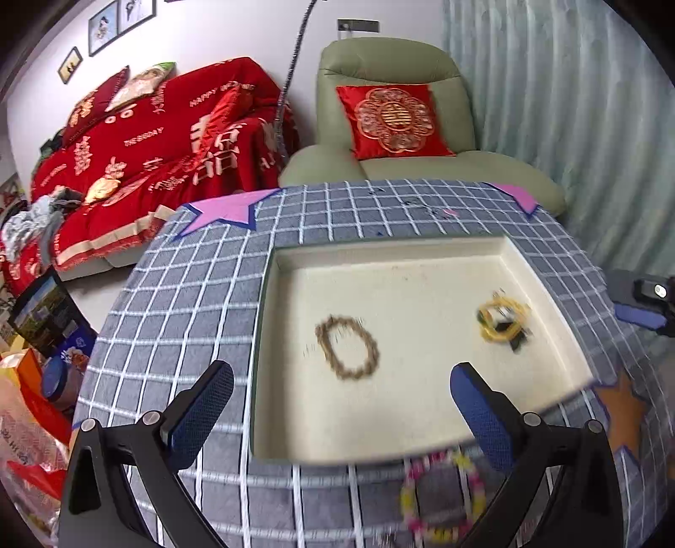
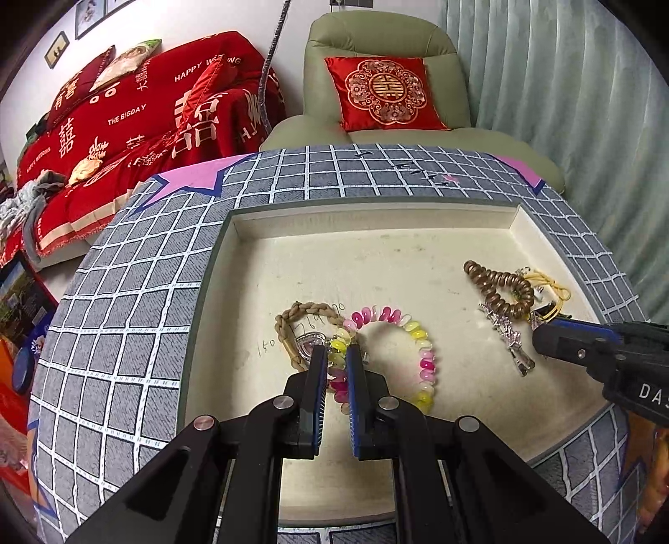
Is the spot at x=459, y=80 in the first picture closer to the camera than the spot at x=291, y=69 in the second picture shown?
yes

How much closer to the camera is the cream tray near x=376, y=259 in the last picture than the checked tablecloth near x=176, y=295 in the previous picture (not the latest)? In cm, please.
6.9 cm

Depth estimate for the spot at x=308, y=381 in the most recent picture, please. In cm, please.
9.2 cm

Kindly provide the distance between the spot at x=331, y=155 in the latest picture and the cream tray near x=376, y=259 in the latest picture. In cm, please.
23.4 cm

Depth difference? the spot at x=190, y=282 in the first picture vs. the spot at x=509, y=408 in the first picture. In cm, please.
21.8 cm

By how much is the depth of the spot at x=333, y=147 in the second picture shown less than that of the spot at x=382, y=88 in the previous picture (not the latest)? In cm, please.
32.7 cm

